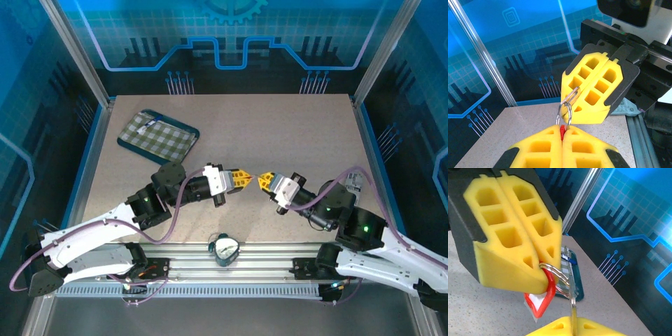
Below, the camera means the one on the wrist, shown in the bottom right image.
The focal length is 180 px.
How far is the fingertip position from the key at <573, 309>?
0.017 m.
